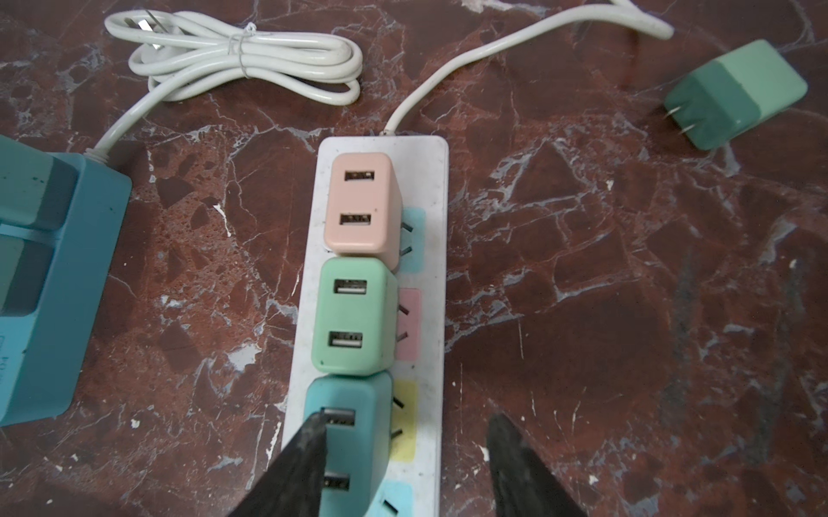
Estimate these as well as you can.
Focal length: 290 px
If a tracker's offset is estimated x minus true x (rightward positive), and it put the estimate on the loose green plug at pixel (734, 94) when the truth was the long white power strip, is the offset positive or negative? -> Positive.
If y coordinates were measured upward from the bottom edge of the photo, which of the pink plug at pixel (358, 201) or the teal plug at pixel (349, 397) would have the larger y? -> The pink plug.
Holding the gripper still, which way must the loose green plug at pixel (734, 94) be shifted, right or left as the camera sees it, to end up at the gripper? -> Left.
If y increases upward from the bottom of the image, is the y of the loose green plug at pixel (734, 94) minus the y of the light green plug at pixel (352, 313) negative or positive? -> Positive.
